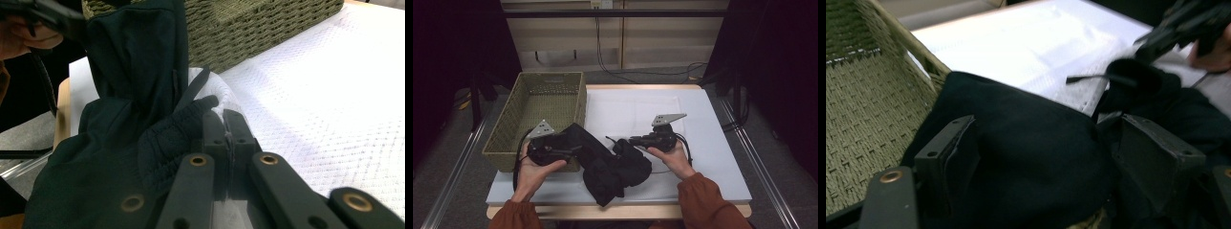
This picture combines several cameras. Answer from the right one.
Q: From where this photo was taken, how far away is pixel (x=1196, y=155)?
A: about 65mm
Q: How far off is pixel (x=887, y=61) from whoever took this picture?
A: about 315mm
Q: Looking at this photo, what's the depth of pixel (x=1129, y=155)?
A: about 90mm
Q: closer to camera: pixel (x=884, y=159) or pixel (x=975, y=58)?
A: pixel (x=884, y=159)
Q: Tell me the distance from the viewpoint to pixel (x=967, y=69).
A: about 334mm
